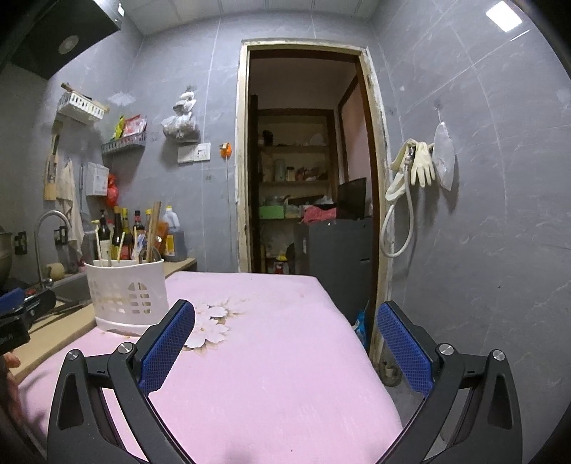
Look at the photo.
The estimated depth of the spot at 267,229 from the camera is 89.6 inches.
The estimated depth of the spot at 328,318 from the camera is 14.9 inches.
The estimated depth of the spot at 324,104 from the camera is 80.9 inches.
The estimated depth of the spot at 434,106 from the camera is 24.7 inches.
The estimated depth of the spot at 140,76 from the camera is 33.9 inches.
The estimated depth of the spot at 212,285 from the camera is 22.8 inches.
